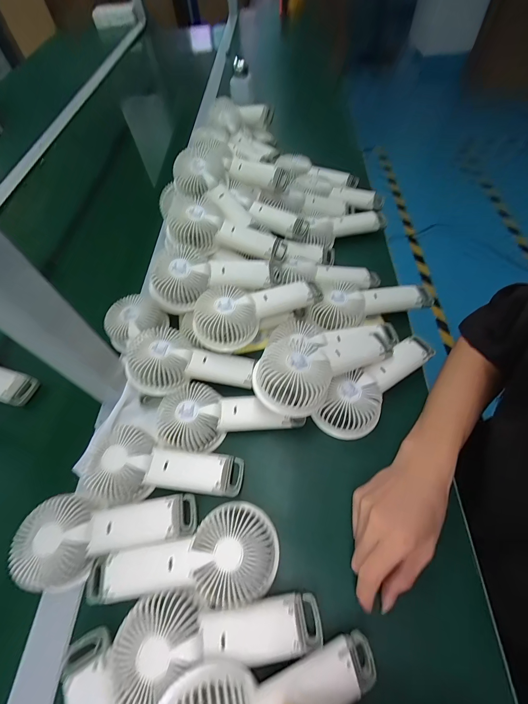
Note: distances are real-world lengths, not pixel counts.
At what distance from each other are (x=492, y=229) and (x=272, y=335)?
5.017ft

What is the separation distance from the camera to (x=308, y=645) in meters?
0.259

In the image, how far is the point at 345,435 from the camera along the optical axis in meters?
0.368

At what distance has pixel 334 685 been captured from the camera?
0.239 meters

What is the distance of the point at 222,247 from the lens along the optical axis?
45.4cm

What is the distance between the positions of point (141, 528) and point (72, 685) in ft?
0.391

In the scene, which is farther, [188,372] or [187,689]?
[188,372]

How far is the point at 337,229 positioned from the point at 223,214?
214mm

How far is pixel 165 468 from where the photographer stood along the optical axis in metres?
0.337

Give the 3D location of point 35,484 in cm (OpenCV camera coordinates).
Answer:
(-61.1, 35.3, 79.9)

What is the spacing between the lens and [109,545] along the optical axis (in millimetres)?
303

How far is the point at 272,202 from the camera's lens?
0.522 meters

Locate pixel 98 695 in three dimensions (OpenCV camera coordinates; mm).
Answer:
(-137, 284, 247)

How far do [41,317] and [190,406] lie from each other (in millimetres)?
177

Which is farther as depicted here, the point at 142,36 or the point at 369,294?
the point at 142,36

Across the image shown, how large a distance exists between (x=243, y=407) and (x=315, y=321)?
166mm

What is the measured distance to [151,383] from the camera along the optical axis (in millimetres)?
372

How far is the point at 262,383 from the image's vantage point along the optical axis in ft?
1.087

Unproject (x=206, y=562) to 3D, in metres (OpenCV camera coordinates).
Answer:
(-0.054, 0.198, 0.282)

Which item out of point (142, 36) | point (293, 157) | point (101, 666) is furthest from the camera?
point (142, 36)

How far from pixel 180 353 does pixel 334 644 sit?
0.326 meters

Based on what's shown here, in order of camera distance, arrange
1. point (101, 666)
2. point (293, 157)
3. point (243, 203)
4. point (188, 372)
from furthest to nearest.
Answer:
point (293, 157), point (243, 203), point (188, 372), point (101, 666)

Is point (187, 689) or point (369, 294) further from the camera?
point (369, 294)
